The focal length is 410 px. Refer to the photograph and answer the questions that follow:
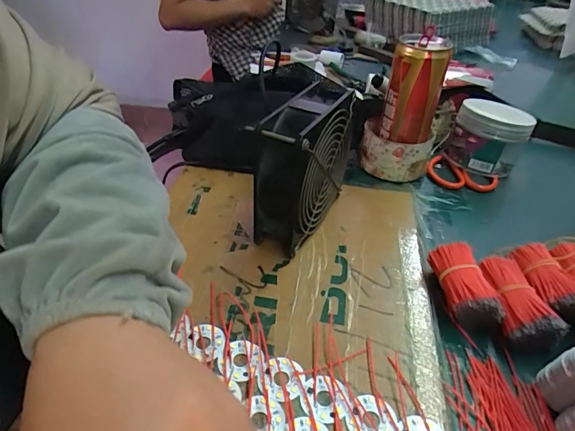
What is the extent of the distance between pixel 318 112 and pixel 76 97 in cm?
17.9

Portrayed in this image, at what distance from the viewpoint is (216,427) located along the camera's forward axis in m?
0.148

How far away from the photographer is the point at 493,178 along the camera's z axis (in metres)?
0.485

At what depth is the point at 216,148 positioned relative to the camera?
48.4 cm

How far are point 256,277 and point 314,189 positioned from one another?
0.090 meters

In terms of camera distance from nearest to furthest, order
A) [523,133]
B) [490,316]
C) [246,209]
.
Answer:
1. [490,316]
2. [246,209]
3. [523,133]

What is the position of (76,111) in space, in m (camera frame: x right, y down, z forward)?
(-0.147, -0.073, 0.284)

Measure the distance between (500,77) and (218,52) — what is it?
0.807 m

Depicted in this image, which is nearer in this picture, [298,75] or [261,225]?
[261,225]

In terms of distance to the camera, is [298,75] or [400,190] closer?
[400,190]

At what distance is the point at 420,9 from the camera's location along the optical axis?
90.6 centimetres

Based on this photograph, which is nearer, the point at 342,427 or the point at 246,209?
the point at 342,427

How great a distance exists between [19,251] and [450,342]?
0.927ft

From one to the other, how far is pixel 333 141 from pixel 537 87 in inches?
32.19

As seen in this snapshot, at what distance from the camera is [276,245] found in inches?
14.62

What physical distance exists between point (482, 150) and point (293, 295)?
0.983ft

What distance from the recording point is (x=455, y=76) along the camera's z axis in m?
0.650

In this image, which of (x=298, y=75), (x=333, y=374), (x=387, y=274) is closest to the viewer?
(x=333, y=374)

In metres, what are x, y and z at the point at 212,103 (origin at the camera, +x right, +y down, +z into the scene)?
(-0.092, -0.138, 0.503)

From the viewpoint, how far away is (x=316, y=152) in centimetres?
31.8

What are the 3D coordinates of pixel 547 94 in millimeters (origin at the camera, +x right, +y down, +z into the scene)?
(577, -268, 906)

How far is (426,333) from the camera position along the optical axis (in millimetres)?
306

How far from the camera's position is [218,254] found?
14.40 inches
